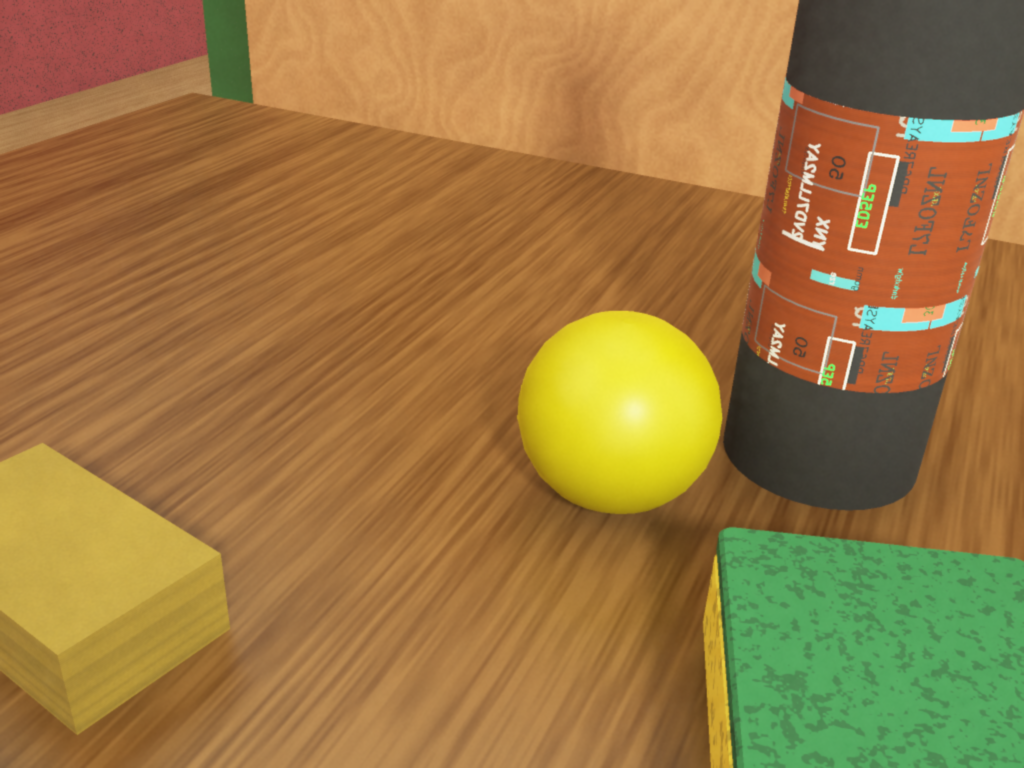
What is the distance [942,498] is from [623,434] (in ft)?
0.372

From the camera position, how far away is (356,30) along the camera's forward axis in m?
0.680

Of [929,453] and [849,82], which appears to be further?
[929,453]

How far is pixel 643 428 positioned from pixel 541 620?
5.4 centimetres

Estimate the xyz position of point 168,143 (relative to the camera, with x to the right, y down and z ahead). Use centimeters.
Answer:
(-19.0, -13.3, 57.2)

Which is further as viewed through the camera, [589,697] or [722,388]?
[722,388]

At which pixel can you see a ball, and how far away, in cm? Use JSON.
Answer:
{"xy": [619, 412], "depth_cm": 26.2}

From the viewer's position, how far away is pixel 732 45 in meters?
0.583

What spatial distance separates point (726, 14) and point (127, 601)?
48.1 cm

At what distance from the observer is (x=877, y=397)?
0.283m

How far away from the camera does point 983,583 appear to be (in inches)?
9.06

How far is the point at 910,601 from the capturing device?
0.224m

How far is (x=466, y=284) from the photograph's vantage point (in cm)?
42.7

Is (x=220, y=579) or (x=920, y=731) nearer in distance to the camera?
(x=920, y=731)

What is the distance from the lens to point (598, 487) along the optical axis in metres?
0.270

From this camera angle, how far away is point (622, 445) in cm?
26.3

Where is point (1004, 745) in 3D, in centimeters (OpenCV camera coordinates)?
(9.1, 6.7, 19.0)

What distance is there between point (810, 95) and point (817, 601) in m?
0.125
